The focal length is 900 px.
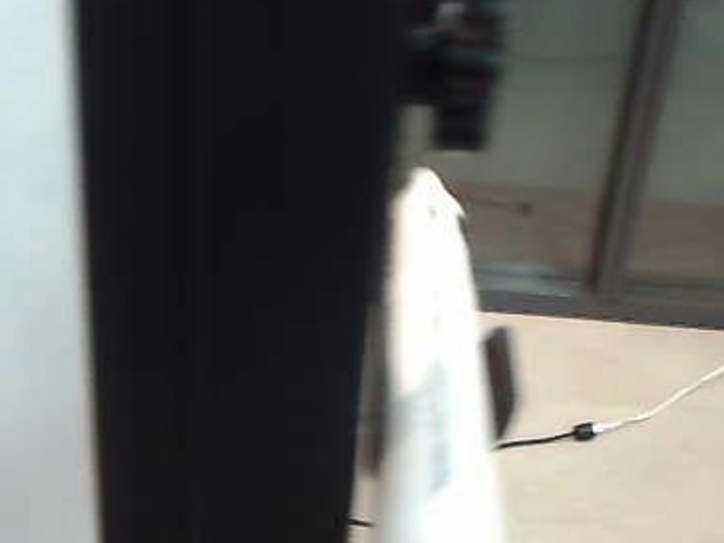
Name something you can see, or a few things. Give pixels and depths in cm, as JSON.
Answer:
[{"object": "white pen", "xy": [432, 492], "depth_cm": 10.1}]

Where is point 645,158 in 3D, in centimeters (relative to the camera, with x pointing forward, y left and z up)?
(152.5, -48.6, 19.5)

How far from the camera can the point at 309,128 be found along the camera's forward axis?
3.78 inches

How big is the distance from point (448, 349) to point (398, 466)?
0.024m

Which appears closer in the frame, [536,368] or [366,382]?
[366,382]

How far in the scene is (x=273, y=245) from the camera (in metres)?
0.102

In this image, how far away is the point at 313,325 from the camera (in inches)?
4.21

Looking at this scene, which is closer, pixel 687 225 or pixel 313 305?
pixel 313 305

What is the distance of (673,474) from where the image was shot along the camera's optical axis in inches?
52.24

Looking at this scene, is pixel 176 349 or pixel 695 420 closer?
pixel 176 349

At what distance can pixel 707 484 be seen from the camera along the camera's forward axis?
1308 mm

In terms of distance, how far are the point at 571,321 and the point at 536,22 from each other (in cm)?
55.8

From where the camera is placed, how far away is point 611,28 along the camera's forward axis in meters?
1.449

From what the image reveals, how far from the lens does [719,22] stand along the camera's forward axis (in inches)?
56.17

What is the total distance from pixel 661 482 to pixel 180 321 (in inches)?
52.02

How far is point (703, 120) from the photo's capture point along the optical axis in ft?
4.949

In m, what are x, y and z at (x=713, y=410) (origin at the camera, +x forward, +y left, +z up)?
(1.464, -0.580, -0.230)

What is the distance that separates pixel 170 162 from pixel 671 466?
1367 mm
